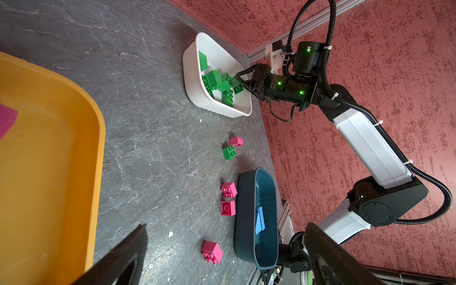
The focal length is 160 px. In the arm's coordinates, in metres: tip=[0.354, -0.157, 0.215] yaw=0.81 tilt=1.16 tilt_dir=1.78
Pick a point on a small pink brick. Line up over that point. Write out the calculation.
Small pink brick: at (236, 141)
Spot straight below the gripper: (98, 222)
Offset right in the image ≈ 0.296 m
Offset up in the image ≈ 0.196 m
Image right, in the arm's axes = (cos(yaw), sin(yaw)) = (cos(0.81), sin(0.81)) = (0.689, 0.724)
Image up, in the arm's axes = (-sin(yaw), cos(yaw)) = (-0.724, 0.689)
Move = offset right × image right + offset up × image up = 0.296 × (0.689, 0.724) + 0.196 × (-0.724, 0.689) = (0.062, 0.349) m
Goal = tip + move = (0.354, -0.157) + (0.062, 0.349) = (0.416, 0.192) m
Length of the move = √(0.062² + 0.349²) = 0.354 m
Already lined up (within 0.02 m)? 0.354 ≥ 0.02, so no
